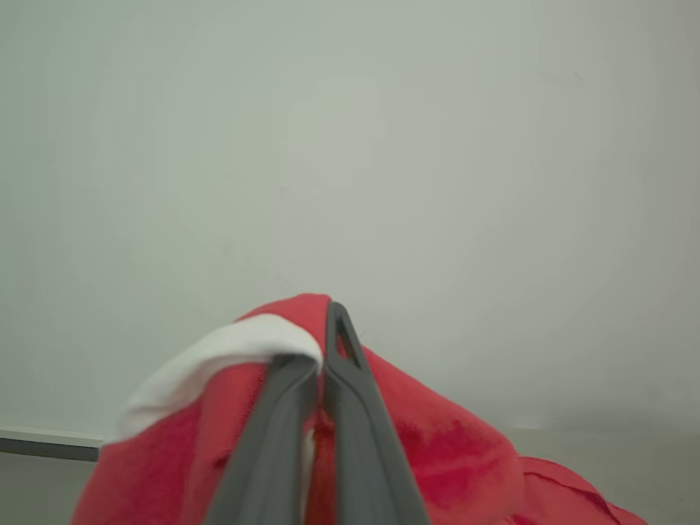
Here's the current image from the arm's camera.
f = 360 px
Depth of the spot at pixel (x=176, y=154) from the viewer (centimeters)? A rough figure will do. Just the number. 54
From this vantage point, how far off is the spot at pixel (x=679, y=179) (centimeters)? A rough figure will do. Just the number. 63
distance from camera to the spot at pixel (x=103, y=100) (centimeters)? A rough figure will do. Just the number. 51
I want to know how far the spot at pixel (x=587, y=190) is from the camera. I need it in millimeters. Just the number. 619
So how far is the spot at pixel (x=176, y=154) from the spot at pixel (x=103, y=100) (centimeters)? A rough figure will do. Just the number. 12
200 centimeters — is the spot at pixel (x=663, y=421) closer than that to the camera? Yes
